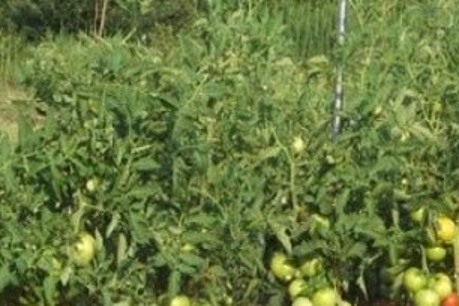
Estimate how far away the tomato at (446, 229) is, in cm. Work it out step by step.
Edge pixels: (446, 216), (446, 244)
Physical size ≈ 9.4 cm
Size in pixels = 244 - 216 = 28 px
Focal length ≈ 2270 px
Distance from the camera = focal length * physical size / size in pixels = 2270 * 9.4 / 28 = 762.1 cm
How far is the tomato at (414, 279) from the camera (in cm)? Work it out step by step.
Edge pixels: (414, 267), (414, 293)
Physical size ≈ 8.8 cm
Size in pixels = 293 - 267 = 26 px
Distance from the camera = focal length * physical size / size in pixels = 2270 * 8.8 / 26 = 768.3 cm
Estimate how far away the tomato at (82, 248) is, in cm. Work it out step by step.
Edge pixels: (84, 232), (84, 265)
Physical size ≈ 8.8 cm
Size in pixels = 265 - 232 = 33 px
Distance from the camera = focal length * physical size / size in pixels = 2270 * 8.8 / 33 = 605.3 cm
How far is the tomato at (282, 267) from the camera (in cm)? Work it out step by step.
Edge pixels: (273, 253), (292, 279)
Physical size ≈ 10.5 cm
Size in pixels = sqrt((292 - 273)^2 + (279 - 253)^2) = 32 px
Distance from the camera = focal length * physical size / size in pixels = 2270 * 10.5 / 32 = 744.8 cm
